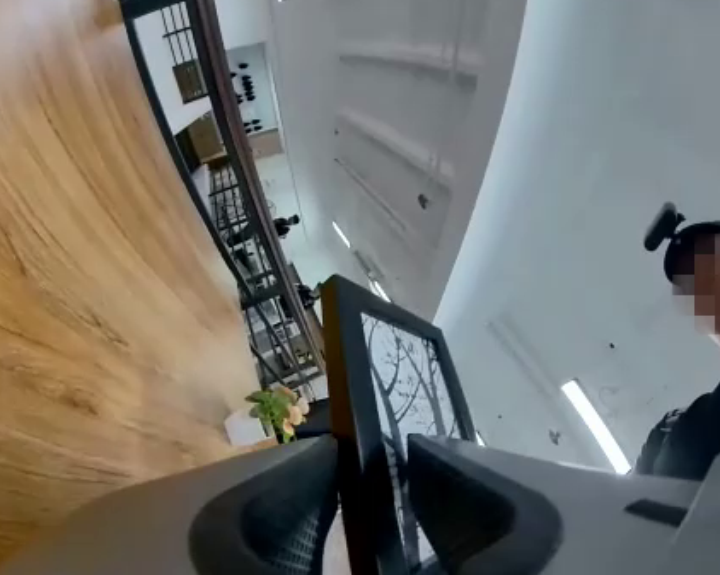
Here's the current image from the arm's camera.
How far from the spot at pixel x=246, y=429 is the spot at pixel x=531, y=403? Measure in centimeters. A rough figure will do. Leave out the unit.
405
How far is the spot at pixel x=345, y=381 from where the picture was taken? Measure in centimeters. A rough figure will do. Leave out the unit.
10
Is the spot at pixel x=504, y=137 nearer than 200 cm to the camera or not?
Yes.
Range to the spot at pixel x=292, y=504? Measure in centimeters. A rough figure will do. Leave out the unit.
6
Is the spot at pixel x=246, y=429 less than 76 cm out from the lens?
Yes.
